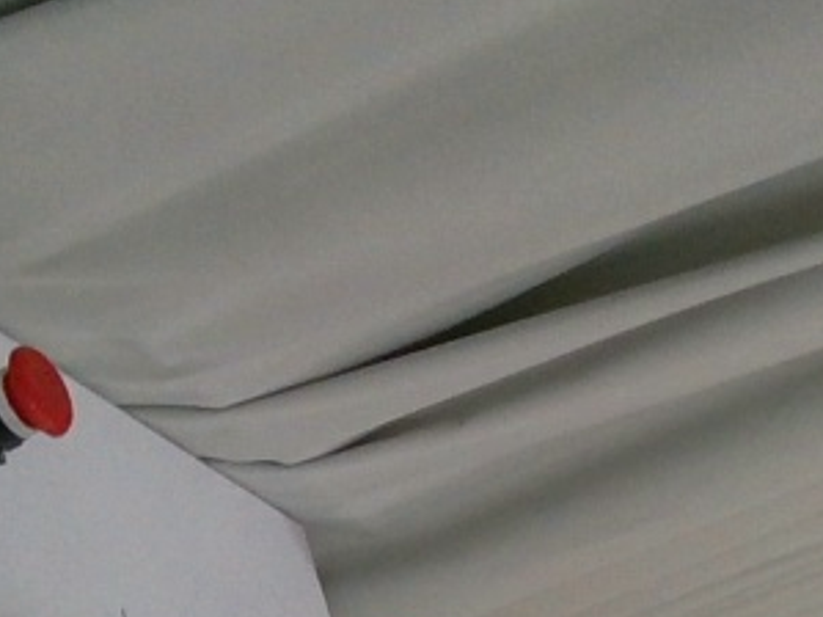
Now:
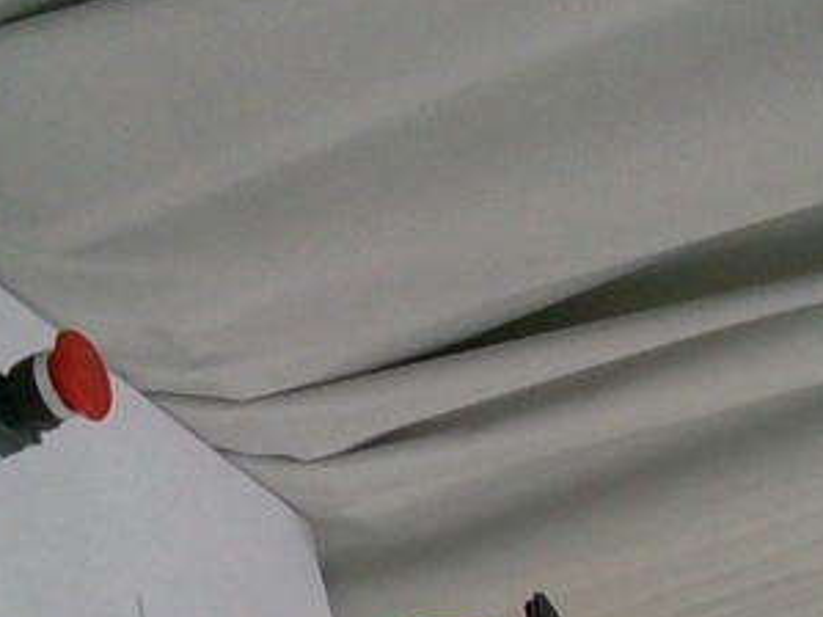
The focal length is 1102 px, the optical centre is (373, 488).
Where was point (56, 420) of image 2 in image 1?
[17, 438]
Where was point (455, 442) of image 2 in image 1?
[441, 435]
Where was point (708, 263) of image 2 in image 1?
[682, 238]
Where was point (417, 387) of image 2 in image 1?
[396, 382]
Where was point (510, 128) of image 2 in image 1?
[463, 114]
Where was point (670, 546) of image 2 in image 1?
[669, 528]
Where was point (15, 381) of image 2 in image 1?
out of view
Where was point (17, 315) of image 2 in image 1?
out of view
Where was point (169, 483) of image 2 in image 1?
[151, 494]
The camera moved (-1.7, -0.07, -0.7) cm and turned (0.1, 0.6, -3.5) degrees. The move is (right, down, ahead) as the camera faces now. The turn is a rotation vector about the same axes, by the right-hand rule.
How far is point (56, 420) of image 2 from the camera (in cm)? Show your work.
Same point in image 1: (17, 438)
Lens distortion: small
Without the rotation = (17, 438) rotated by (-0.1, -0.6, 3.5) degrees = (8, 418)
Disparity in x = 8 - 56 = -48 px
Pixels from centre = 8 - 373 = -365 px
Depth = (focal length · move right - pixels from centre · move ahead) / disparity = (1102 · (-1.7) - (-365) · (-0.7)) / (-48) = (-1873.4 - 255.5) / (-48) = -2128.9 / (-48) = 44.4 cm
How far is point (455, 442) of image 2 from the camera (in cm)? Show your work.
Same point in image 1: (441, 435)
Lens distortion: small
Without the rotation = (441, 435) rotated by (-0.1, -0.6, 3.5) degrees = (432, 441)
Disparity in x = 432 - 455 = -23 px
Pixels from centre = 432 - 373 = 59 px
Depth = (focal length · move right - pixels from centre · move ahead) / disparity = (1102 · (-1.7) - 59 · (-0.7)) / (-23) = (-1873.4 - (-41.3)) / (-23) = -1832.1 / (-23) = 79.7 cm
